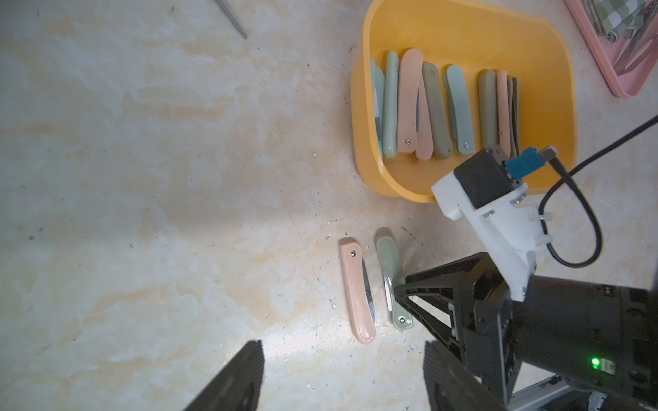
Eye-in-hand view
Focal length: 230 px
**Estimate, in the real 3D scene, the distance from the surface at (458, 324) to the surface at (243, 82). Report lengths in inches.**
10.0 in

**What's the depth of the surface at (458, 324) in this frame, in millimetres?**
160 mm

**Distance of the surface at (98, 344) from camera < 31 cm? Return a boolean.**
True

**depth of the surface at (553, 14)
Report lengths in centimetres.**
32.8 cm

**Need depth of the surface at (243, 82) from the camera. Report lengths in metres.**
0.209 m

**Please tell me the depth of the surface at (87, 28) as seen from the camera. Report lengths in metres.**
0.177 m

